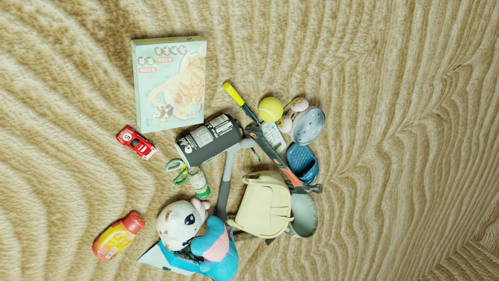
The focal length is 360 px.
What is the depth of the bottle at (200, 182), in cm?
93.0
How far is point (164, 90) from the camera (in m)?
0.724
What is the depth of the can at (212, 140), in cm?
85.6
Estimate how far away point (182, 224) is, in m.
0.912
